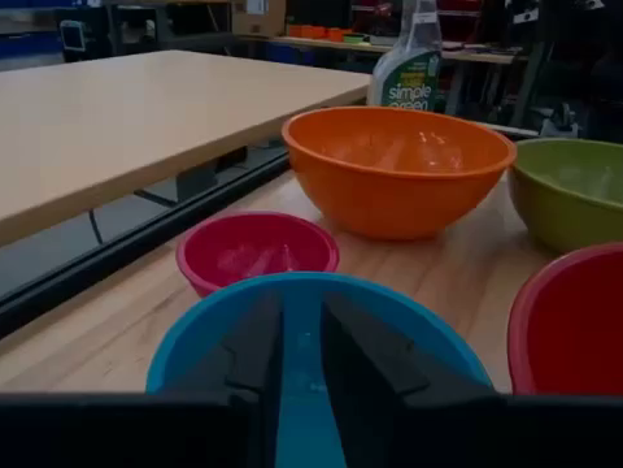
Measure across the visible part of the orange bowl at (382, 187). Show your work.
True span ≈ 17.5 cm
Opposite edges: (296, 172), (501, 172)
Apparent span = 501 - 296 = 205 px
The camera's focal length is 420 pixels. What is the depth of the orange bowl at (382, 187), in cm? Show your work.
Distance = focal length * true span / apparent span = 420 * 17.5 / 205 = 35.9 cm
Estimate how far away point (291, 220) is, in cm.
34.8
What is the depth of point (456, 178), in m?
0.33
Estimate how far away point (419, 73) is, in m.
0.61
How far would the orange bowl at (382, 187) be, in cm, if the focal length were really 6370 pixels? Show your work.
Distance = focal length * true span / apparent span = 6370 * 17.5 / 205 = 543.8 cm
